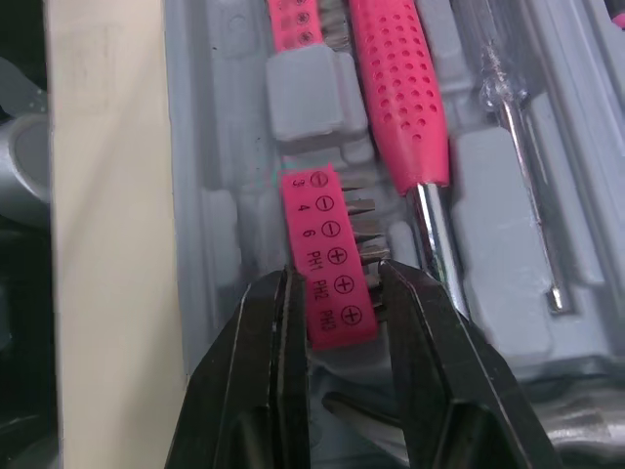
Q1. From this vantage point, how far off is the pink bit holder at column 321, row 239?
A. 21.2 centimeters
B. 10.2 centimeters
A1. B

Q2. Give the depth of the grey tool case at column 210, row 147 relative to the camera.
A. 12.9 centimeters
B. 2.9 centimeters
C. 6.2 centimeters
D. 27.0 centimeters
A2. A

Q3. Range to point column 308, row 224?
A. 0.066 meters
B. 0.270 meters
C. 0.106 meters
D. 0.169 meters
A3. C

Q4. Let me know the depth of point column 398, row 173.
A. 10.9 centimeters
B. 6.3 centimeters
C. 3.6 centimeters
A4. A

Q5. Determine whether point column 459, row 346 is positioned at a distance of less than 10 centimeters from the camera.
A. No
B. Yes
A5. B

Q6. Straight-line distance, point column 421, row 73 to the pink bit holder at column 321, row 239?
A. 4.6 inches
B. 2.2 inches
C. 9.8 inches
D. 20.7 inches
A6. B

